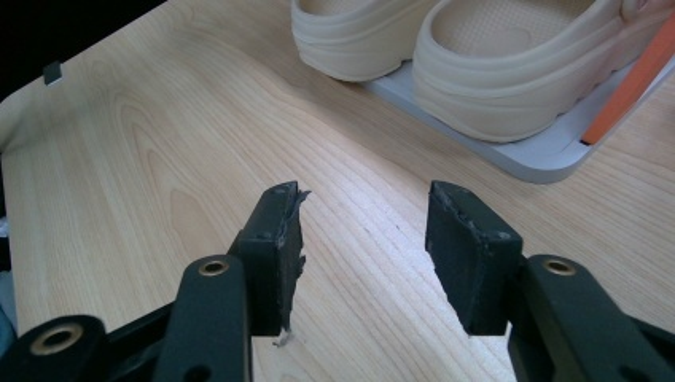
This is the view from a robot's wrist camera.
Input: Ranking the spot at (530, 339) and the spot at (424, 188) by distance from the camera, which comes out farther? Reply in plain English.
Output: The spot at (424, 188), I'd say.
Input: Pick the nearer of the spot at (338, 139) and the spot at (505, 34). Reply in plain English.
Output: The closer one is the spot at (505, 34).
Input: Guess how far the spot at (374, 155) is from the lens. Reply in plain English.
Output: The spot at (374, 155) sits about 229 mm away.
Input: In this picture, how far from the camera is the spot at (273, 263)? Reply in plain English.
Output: 74 mm from the camera.
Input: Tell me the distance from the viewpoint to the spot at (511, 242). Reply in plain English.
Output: It's 72 mm away.
